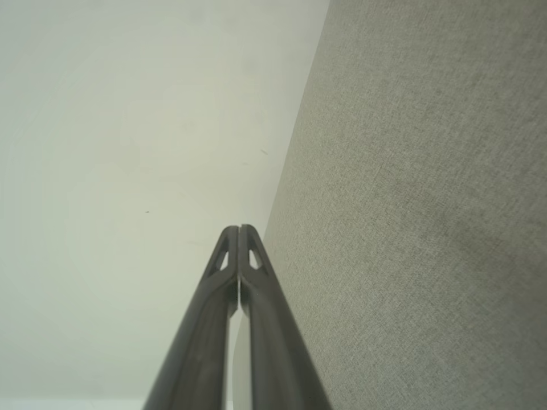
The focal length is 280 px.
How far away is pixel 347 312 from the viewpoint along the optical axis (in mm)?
229

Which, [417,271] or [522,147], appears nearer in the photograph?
[522,147]

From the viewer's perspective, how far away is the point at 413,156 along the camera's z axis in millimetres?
196

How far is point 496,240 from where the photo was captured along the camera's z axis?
0.14 meters

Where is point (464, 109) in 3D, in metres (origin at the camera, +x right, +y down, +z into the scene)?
(0.105, -0.052, 0.165)

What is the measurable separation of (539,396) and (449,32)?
19.7 cm

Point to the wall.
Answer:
(56, 171)

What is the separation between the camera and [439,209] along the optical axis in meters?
0.17

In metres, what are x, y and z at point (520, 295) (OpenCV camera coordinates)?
(0.106, 0.039, 0.123)

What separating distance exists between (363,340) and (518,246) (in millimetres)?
122

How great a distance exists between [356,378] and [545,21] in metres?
0.23

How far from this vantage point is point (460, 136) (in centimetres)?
16.5

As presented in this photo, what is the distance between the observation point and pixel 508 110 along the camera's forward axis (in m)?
0.14

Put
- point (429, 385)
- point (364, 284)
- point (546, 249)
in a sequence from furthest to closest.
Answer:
point (364, 284)
point (429, 385)
point (546, 249)

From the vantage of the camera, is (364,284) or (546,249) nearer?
(546,249)

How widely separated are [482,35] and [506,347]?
0.16 metres

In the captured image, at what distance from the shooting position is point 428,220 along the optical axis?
0.574 ft

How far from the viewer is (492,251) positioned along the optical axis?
0.453 ft
